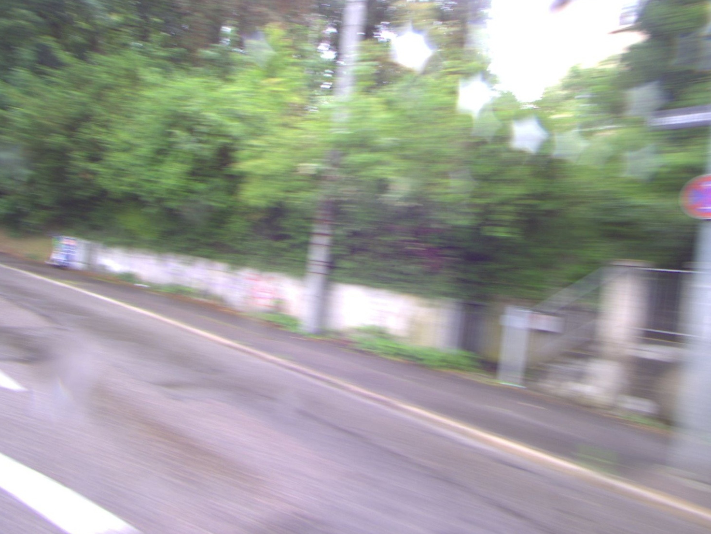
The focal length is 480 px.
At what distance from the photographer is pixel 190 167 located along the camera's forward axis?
485 inches

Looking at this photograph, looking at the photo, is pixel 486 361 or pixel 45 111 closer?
pixel 486 361

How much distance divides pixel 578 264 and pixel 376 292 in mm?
3676

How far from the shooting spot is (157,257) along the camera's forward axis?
1483 centimetres

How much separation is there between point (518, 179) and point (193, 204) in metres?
9.48

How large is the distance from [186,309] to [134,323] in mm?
2325

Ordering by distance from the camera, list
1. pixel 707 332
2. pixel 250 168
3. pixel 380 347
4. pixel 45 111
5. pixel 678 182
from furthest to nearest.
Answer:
1. pixel 45 111
2. pixel 250 168
3. pixel 380 347
4. pixel 678 182
5. pixel 707 332

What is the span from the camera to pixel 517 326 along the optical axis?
7.49 metres

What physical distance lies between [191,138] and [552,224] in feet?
30.8

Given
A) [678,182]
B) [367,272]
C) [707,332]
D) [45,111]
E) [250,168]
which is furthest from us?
[45,111]

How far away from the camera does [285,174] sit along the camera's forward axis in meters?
10.4

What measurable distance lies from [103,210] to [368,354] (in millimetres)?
12258

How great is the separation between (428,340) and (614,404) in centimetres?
306

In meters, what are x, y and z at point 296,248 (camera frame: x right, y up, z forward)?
(-1.45, 0.43, 11.62)

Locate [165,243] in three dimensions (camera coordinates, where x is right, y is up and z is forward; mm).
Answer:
(-5777, 672, 14590)

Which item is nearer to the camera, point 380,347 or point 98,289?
point 380,347

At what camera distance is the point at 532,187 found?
765cm

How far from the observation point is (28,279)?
13569 mm

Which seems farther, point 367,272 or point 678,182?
point 367,272

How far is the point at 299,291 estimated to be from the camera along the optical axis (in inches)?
426

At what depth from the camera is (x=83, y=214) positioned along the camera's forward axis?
17670 mm

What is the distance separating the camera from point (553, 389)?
22.8 ft

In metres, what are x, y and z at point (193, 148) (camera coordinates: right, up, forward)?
(-4.21, 2.96, 12.45)
